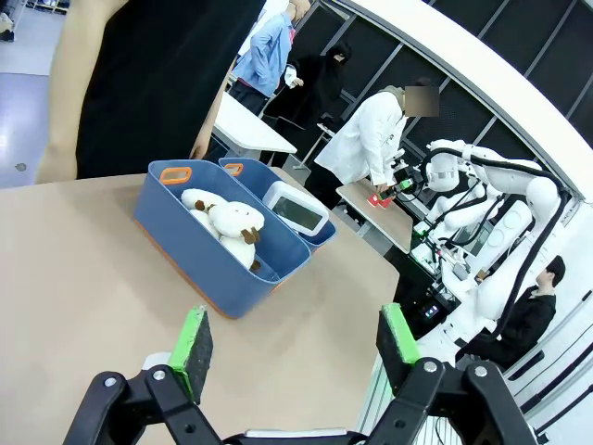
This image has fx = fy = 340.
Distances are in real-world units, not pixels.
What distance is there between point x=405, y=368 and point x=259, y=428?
1.1 ft
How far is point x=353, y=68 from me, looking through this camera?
13.8 ft
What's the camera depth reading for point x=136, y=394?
0.3 ft
